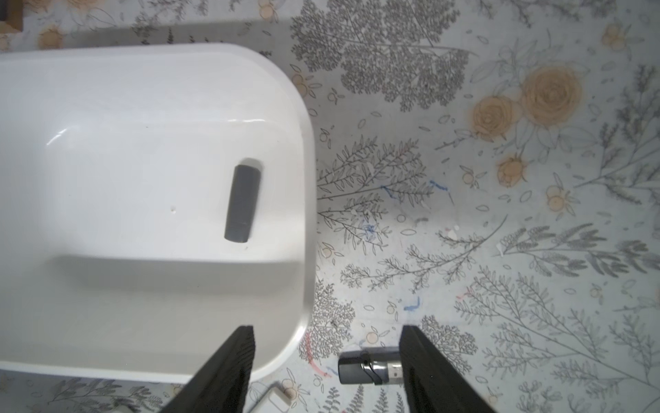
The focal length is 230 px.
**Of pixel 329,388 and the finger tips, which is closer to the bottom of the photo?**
Pixel 329,388.

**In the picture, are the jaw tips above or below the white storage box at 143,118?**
Below.

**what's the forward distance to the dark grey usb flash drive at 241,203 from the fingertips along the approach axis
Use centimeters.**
9 centimeters.

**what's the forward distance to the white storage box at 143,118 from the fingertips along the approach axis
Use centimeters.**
13 centimeters.

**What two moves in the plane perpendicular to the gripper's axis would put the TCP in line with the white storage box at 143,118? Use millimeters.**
147 millimeters to the left and 64 millimeters up.

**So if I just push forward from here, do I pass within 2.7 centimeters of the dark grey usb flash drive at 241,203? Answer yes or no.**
No.

